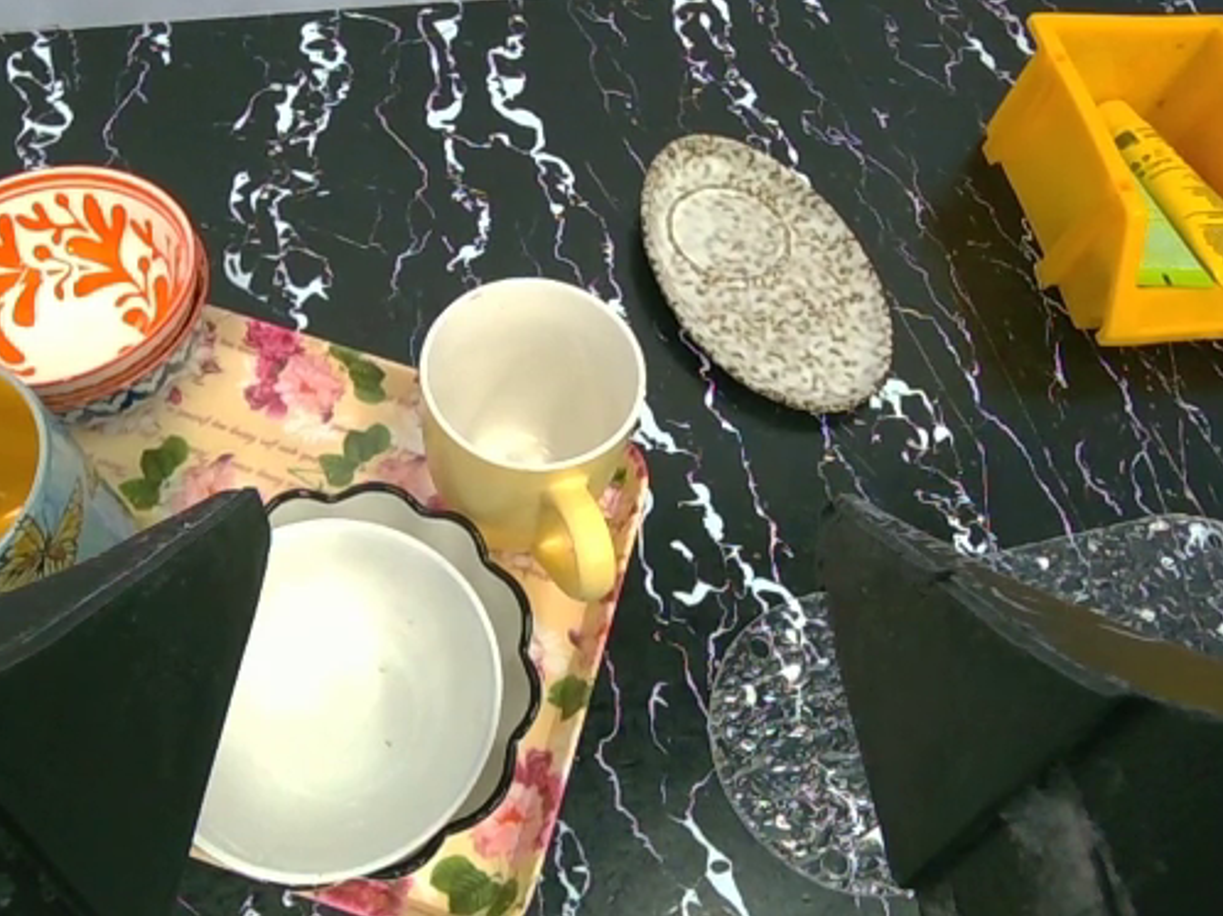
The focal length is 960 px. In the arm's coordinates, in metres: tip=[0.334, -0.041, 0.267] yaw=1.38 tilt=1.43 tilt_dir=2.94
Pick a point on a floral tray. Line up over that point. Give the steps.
Floral tray: at (288, 423)
Spot straight below the gripper: (497, 779)
Error right in the picture ≈ -0.100 m
Error up in the picture ≈ 0.158 m
Picture right, in the arm's axes = (cos(yaw), sin(yaw)) = (cos(1.38), sin(1.38)) = (0.190, 0.982)
Picture up, in the arm's axes = (-sin(yaw), cos(yaw)) = (-0.982, 0.190)
Move = error right × picture right + error up × picture up = -0.100 × (0.190, 0.982) + 0.158 × (-0.982, 0.190) = (-0.174, -0.068) m
Target = tip + move = (0.334, -0.041) + (-0.174, -0.068) = (0.160, -0.109) m
Length of the move = √((-0.174)² + (-0.068)²) = 0.187 m
Lined up to begin with (within 0.02 m)? 0.187 ≥ 0.02, so no
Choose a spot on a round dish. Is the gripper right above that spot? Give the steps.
Round dish: at (767, 268)
Spot straight below the gripper: (497, 779)
Error right in the picture ≈ 0.132 m
Error up in the picture ≈ 0.263 m
Picture right, in the arm's axes = (cos(yaw), sin(yaw)) = (cos(1.38), sin(1.38)) = (0.190, 0.982)
Picture up, in the arm's axes = (-sin(yaw), cos(yaw)) = (-0.982, 0.190)
Move = error right × picture right + error up × picture up = 0.132 × (0.190, 0.982) + 0.263 × (-0.982, 0.190) = (-0.233, 0.180) m
Target = tip + move = (0.334, -0.041) + (-0.233, 0.180) = (0.101, 0.139) m
Length of the move = √((-0.233)² + 0.180²) = 0.294 m
Lined up (within 0.02 m)? 0.294 ≥ 0.02, so no
